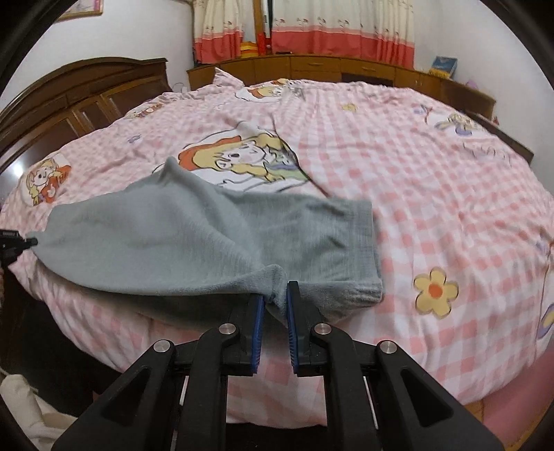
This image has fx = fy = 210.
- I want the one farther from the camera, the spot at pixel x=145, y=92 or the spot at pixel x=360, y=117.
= spot at pixel x=145, y=92
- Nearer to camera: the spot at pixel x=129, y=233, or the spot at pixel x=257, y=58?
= spot at pixel x=129, y=233
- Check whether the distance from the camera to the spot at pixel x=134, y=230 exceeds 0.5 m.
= No.
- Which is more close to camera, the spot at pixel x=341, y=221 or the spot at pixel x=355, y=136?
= spot at pixel x=341, y=221
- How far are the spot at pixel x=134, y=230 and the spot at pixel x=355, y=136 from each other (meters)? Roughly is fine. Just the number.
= 0.42
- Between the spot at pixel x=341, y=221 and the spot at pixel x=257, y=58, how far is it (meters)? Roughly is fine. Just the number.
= 2.35
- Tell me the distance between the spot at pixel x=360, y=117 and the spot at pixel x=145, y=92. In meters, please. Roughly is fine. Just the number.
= 1.60
